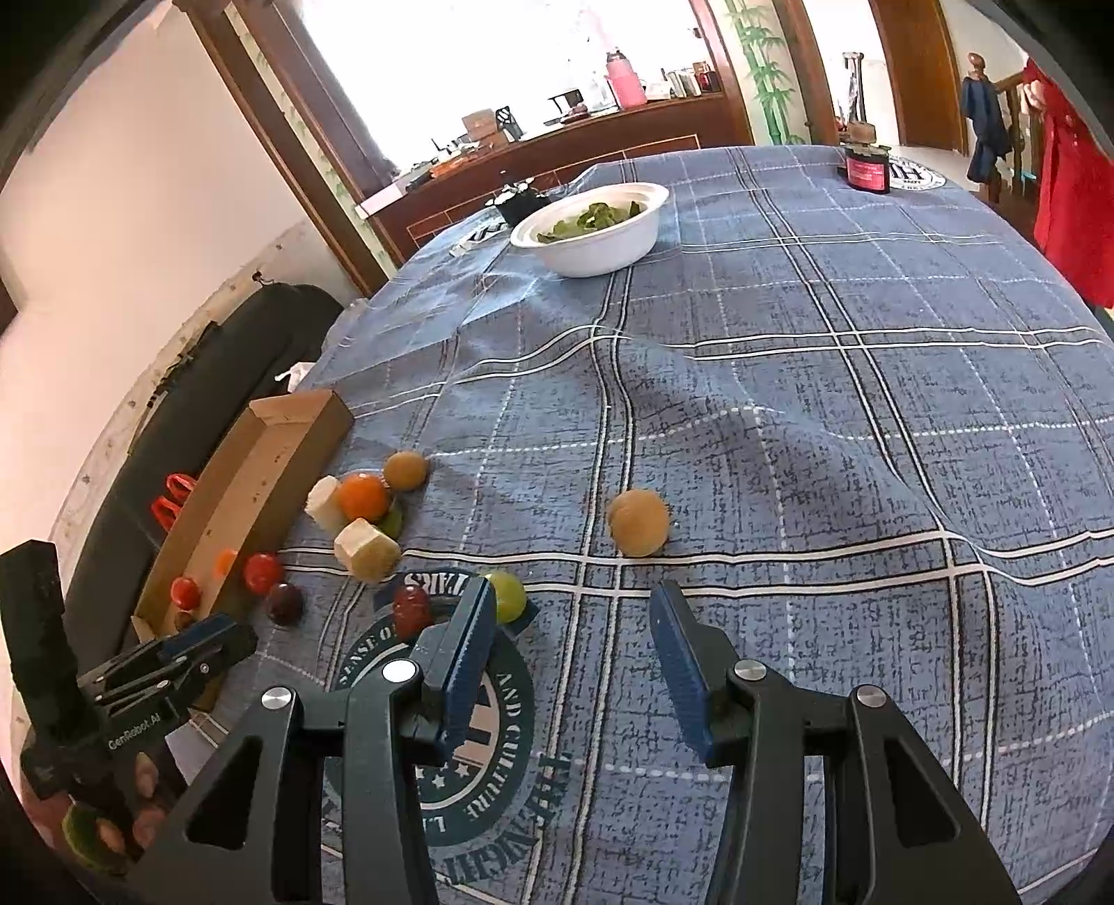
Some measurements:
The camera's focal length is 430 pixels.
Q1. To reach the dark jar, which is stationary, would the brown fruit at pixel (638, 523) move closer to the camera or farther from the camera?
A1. farther

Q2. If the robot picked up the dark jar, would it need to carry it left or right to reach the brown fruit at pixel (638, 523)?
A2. left

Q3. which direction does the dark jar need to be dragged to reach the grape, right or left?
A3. left

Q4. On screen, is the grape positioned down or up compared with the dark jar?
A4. down

